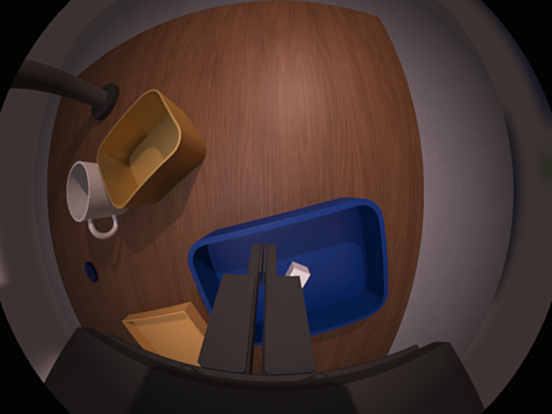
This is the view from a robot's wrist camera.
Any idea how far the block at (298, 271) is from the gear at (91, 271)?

19.0 inches

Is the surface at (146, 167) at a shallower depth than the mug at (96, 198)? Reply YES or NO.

NO

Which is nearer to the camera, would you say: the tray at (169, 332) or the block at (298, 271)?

the block

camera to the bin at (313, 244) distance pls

10.1 inches

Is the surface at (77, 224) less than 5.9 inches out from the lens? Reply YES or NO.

NO

